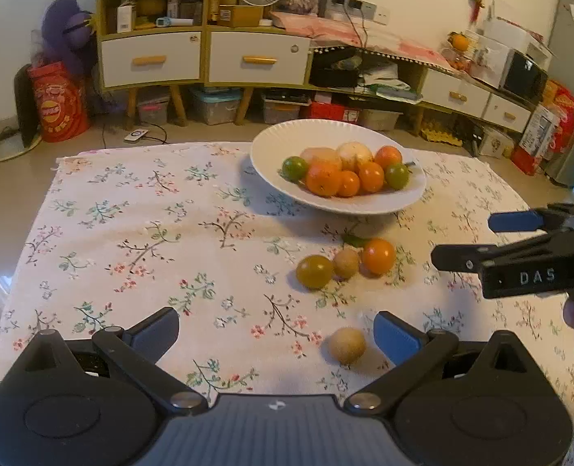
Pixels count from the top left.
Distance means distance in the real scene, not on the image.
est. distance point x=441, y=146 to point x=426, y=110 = 20.3 cm
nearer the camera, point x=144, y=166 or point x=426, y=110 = point x=144, y=166
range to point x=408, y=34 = 120.4 cm
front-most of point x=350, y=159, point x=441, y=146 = point x=350, y=159
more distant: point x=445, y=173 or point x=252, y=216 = point x=445, y=173
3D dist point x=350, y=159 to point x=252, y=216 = 14.2 cm
